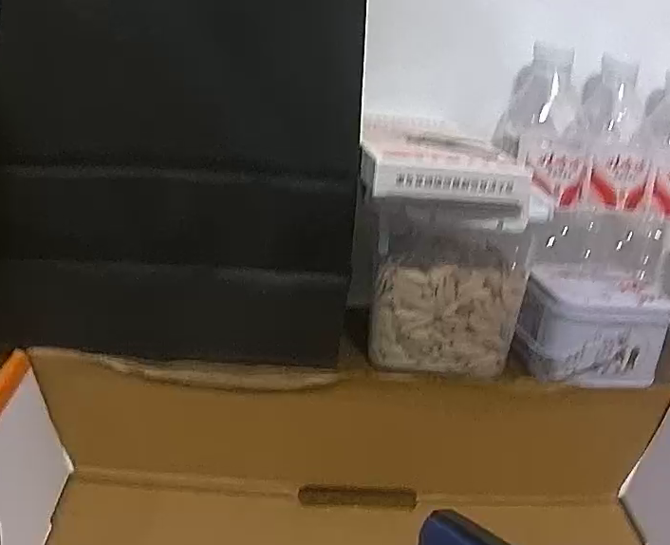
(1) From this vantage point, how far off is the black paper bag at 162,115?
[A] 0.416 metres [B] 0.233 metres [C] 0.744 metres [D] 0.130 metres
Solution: A
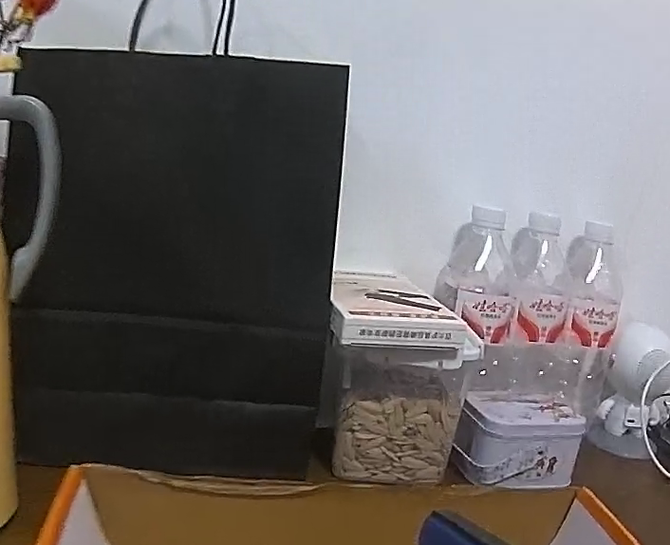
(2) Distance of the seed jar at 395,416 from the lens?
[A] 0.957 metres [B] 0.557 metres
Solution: B
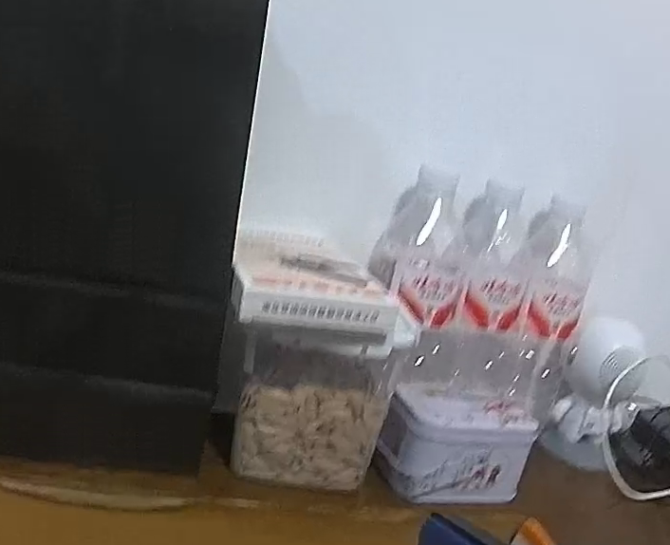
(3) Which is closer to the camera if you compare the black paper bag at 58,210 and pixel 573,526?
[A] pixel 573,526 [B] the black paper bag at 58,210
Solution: B
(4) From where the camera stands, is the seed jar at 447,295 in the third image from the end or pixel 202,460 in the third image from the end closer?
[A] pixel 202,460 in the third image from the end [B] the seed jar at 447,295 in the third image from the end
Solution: A
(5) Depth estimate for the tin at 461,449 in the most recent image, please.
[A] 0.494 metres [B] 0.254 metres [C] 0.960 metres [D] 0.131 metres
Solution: A
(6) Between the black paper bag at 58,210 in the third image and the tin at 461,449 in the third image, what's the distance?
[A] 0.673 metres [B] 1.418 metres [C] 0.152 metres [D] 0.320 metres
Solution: D
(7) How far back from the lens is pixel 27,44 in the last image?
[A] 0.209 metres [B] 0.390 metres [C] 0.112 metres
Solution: B
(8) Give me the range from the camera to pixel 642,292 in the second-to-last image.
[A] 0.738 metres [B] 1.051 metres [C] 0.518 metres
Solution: A
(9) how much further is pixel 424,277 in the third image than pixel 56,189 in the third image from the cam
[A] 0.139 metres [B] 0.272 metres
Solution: A
